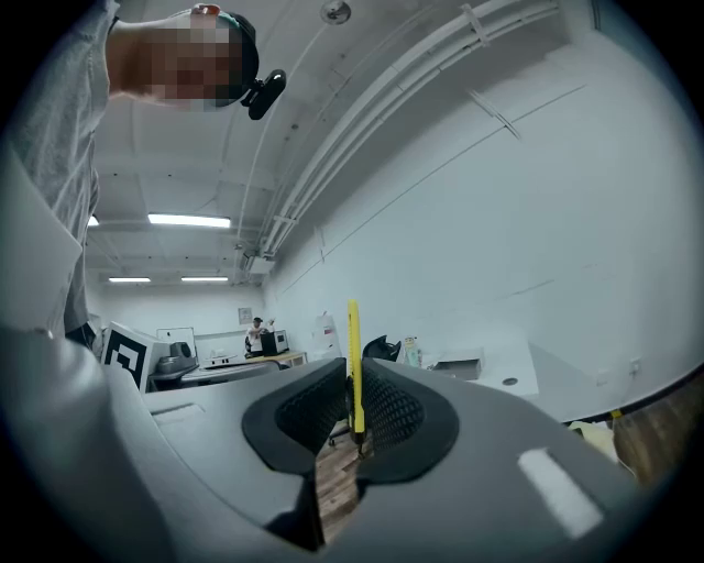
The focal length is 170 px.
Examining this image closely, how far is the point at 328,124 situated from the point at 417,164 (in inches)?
54.74

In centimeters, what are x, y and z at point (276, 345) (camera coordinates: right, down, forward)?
(-162.4, 143.3, 315.7)

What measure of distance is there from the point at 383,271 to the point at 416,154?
1.173 meters

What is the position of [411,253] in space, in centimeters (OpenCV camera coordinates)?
(50.0, -21.0, 137.5)

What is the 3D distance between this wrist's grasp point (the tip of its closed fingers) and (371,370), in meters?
0.023

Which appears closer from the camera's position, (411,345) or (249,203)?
(411,345)

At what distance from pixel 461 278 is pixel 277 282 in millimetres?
4400

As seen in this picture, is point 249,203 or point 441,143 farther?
point 249,203

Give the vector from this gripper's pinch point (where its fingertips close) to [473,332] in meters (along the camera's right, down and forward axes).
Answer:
(0.840, 0.330, 0.872)

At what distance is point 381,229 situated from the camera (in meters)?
1.638

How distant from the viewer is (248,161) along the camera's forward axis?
206.8 centimetres

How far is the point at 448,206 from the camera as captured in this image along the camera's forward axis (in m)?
1.116

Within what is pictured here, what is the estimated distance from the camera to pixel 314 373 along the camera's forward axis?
0.080 m

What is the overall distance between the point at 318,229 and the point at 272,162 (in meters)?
1.474

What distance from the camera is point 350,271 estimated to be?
2015 mm

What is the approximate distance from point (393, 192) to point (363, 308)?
125.8 cm

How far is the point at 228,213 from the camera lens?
9.442 ft

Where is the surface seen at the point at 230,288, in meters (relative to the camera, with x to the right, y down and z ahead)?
(-4.535, 0.400, 5.263)

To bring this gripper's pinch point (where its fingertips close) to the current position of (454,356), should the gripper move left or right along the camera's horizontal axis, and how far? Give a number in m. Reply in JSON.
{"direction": "right", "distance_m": 0.586}

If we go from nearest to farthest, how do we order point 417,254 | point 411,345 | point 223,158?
point 411,345 → point 417,254 → point 223,158

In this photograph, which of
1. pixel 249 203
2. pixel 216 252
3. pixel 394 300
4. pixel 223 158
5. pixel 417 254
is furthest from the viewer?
pixel 216 252

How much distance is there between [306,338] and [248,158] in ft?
10.872

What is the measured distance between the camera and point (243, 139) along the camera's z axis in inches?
67.26

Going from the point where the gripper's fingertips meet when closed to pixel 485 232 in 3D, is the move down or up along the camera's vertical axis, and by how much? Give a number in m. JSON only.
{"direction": "up", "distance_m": 0.358}

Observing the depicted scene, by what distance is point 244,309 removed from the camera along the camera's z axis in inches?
212.85

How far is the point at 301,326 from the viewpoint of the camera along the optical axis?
3169 mm

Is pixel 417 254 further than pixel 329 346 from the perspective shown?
No
